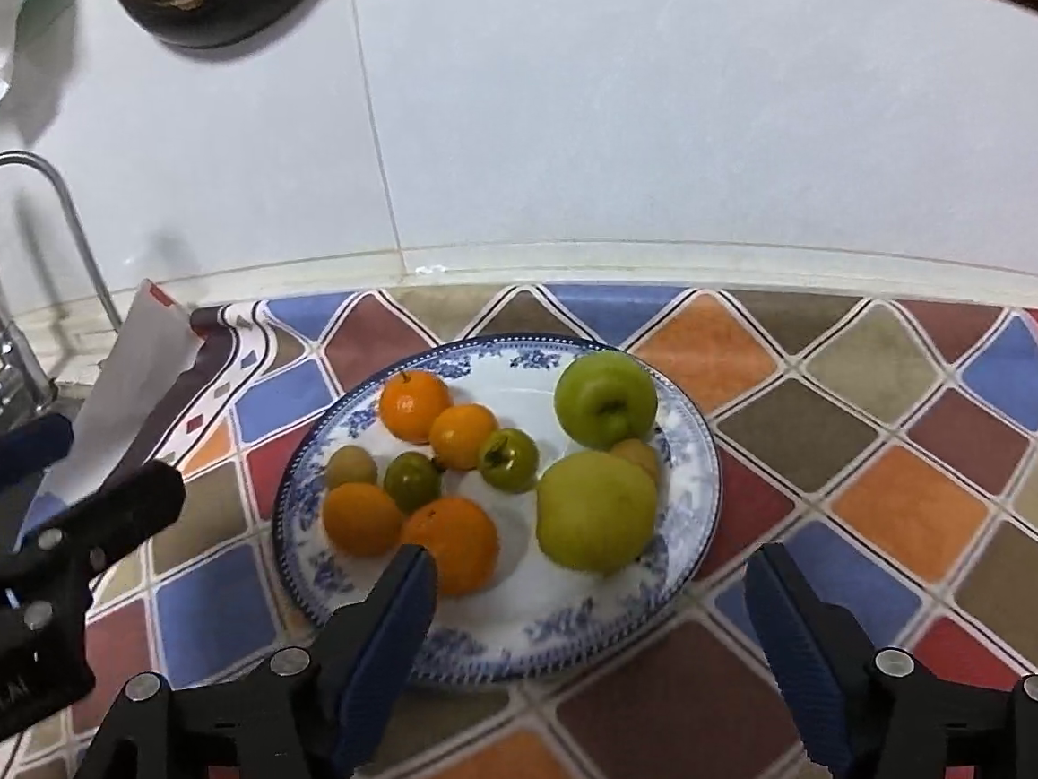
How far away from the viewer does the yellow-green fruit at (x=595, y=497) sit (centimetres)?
Around 20.2 centimetres.
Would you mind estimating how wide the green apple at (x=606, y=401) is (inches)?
Approximately 1.9 inches.
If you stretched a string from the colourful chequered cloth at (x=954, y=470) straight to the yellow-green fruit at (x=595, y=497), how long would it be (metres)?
That's roughly 0.198 metres.
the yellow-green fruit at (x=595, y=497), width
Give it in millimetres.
Around 45 millimetres across.
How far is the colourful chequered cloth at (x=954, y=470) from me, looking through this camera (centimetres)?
Its depth is about 24.9 centimetres.
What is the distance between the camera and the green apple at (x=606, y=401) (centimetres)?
I'd say 25.2 centimetres.
